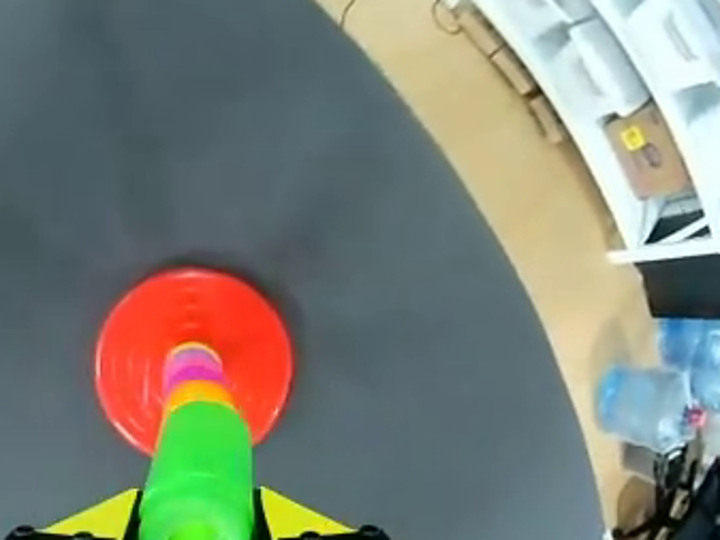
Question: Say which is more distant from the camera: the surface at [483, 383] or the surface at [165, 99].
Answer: The surface at [483, 383]

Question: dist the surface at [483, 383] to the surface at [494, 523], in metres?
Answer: 0.178 m

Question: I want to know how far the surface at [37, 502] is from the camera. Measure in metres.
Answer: 0.299 m

